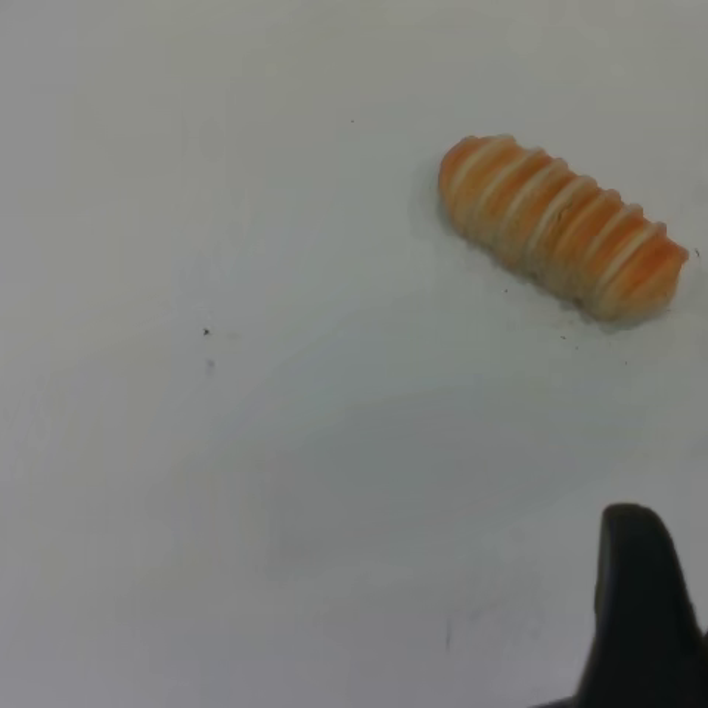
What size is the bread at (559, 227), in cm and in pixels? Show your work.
Physical size ≈ 14.4 cm
Endpoints: (443, 162), (673, 292)
Size in pixels = √((673 - 443)² + (292 - 162)²) = 264 px
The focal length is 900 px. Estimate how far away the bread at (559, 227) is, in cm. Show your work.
Depth = focal length · physical size / size in pixels = 900 · 14.4 / 264 = 49.1 cm
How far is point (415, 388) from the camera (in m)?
0.472
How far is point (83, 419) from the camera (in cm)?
47.2
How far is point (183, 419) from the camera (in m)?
0.469
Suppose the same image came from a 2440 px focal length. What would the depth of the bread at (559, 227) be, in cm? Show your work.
Depth = focal length · physical size / size in pixels = 2440 · 14.4 / 264 = 133.1 cm
